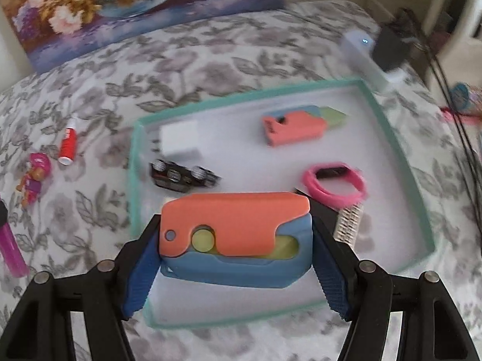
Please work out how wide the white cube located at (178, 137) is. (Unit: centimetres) 4.3
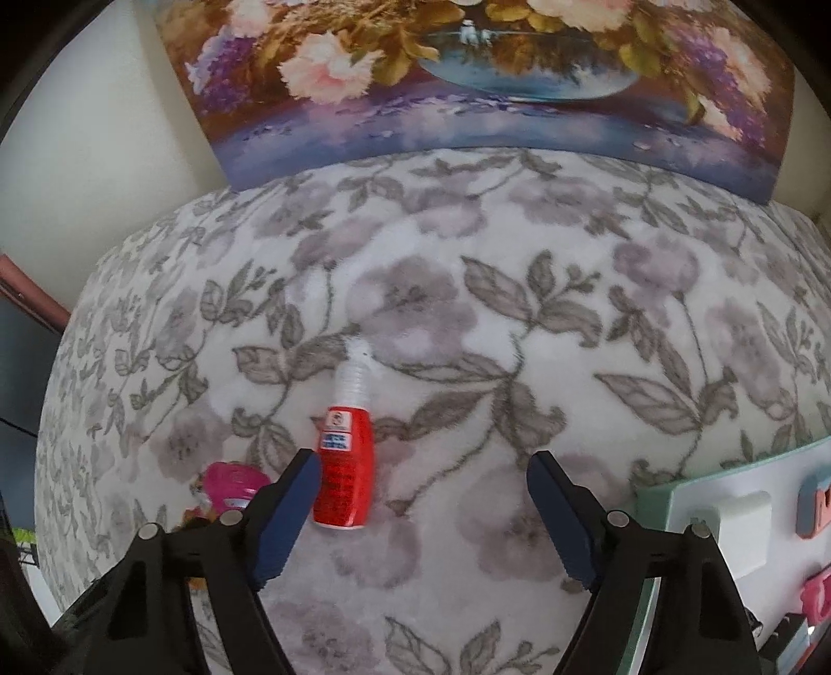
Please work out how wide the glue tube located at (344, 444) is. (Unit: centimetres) 2.3
